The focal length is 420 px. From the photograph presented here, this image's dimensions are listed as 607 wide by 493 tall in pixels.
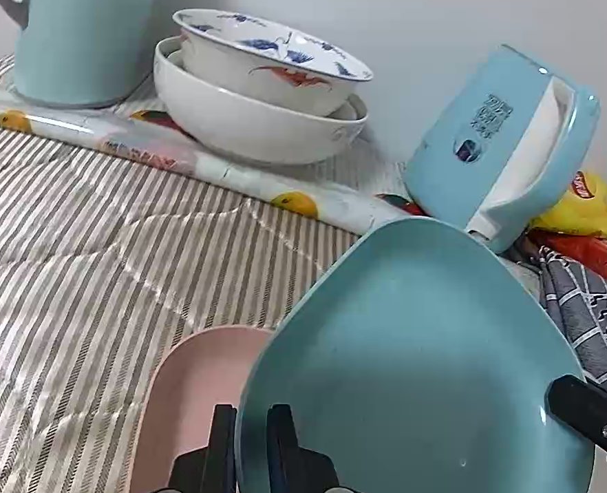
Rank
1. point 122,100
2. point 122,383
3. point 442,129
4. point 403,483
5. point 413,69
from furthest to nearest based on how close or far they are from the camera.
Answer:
1. point 413,69
2. point 442,129
3. point 122,100
4. point 122,383
5. point 403,483

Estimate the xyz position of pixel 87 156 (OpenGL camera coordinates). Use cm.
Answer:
(-16.7, 7.6, -29.8)

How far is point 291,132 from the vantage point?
295mm

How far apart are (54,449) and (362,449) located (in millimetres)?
141

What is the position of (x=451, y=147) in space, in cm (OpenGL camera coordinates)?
(14.2, 9.8, -38.3)

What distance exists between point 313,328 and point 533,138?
30.3 centimetres

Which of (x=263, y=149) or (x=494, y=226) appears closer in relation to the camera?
(x=263, y=149)

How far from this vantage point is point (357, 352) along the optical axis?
0.490 ft

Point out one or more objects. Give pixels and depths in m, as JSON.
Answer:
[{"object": "pink plate", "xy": [187, 403], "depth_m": 0.187}, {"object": "teal square plate", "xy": [415, 382], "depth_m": 0.153}]

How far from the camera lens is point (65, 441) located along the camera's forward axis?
0.529ft

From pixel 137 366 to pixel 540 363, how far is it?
198mm

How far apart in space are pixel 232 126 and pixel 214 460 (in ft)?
0.82

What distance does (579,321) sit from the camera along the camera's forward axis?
0.33 m

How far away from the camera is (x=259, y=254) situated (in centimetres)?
29.6

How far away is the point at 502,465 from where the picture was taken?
0.476ft

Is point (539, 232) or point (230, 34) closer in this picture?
point (230, 34)

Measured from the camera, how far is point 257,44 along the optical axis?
15.86 inches

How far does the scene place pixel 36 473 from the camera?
0.14 meters
